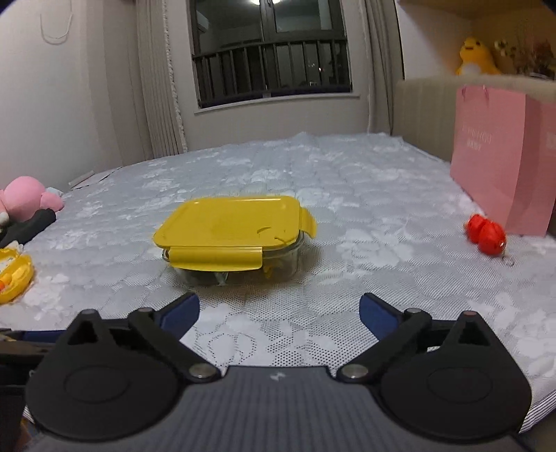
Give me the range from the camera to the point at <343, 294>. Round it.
29 cm

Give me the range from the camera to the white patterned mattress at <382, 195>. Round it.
53 cm

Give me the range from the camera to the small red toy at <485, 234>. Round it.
30 cm

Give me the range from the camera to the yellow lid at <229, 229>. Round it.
33 cm

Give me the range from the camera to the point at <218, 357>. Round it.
23 cm

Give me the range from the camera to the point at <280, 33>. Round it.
174 cm

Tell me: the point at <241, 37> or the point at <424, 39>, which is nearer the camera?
the point at <424, 39>

